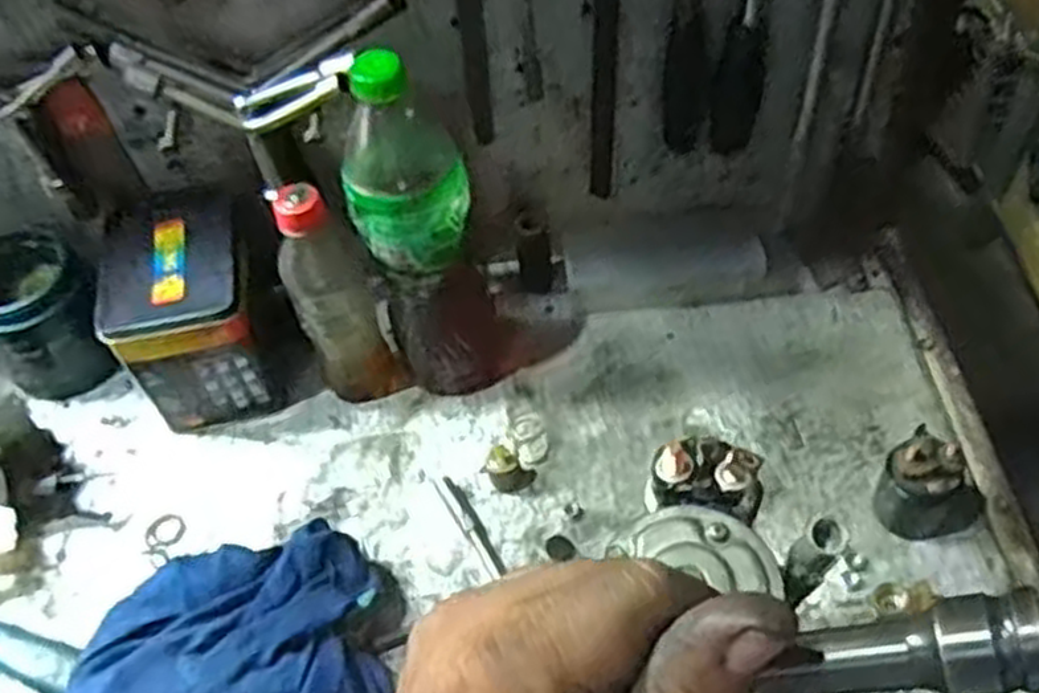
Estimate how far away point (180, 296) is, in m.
0.688
